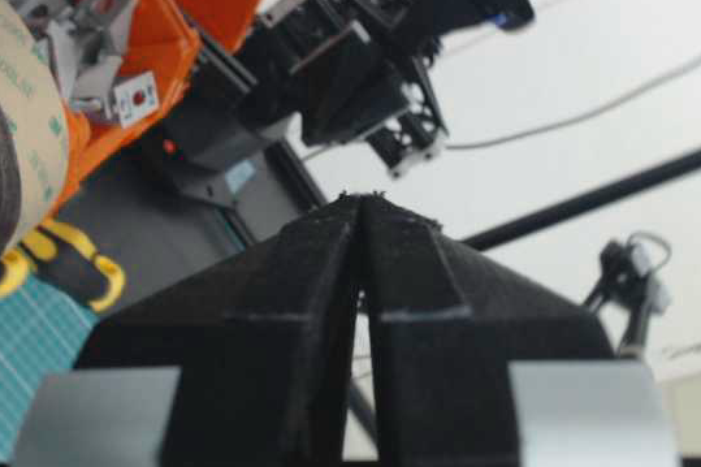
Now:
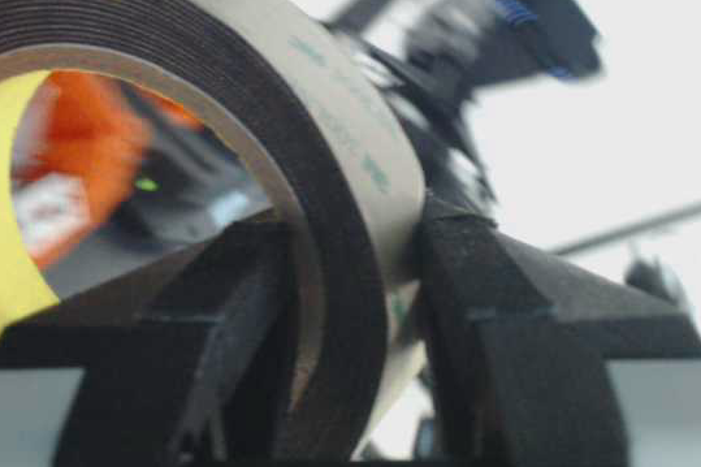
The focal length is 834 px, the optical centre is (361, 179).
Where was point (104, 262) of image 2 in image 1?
[146, 214]
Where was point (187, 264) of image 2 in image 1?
on the gripper
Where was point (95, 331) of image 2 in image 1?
on the gripper
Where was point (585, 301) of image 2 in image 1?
on the gripper
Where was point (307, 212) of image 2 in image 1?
moved
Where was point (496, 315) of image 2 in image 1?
on the gripper
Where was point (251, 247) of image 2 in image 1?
on the gripper
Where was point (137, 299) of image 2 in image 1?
on the gripper
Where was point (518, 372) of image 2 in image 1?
on the gripper
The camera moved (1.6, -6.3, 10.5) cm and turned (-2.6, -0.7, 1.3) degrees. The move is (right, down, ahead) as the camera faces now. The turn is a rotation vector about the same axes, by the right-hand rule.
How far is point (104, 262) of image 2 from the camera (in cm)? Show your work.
In image 1: (146, 214)
Lens distortion: small
Corrected for the turn = (146, 214) rotated by (2.6, 0.7, -1.3) degrees = (157, 181)
Parallax in y = 181 - 262 = -81 px
Pixels from centre = 181 - 179 = 2 px
Depth = (focal length * move down - pixels from centre * move ahead) / parallax = (834 * (-6.3) - 2 * 10.5) / (-81) = (-5254.2 - 21) / (-81) = -5275.2 / (-81) = 65.1 cm
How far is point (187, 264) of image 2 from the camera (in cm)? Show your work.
In image 1: it moves with the camera, so can't triangulate
Depth by eye: about 11.5 cm
